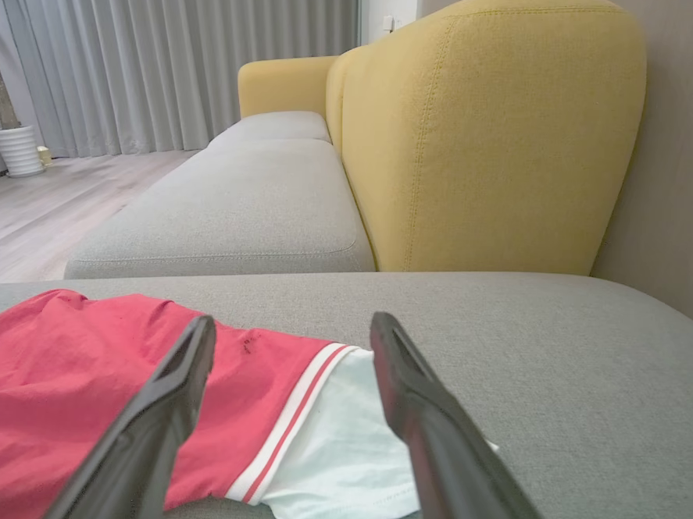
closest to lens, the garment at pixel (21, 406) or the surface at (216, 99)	the garment at pixel (21, 406)
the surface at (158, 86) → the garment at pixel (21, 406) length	393.7 centimeters
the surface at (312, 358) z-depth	25.7 centimeters
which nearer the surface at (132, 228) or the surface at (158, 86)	the surface at (132, 228)
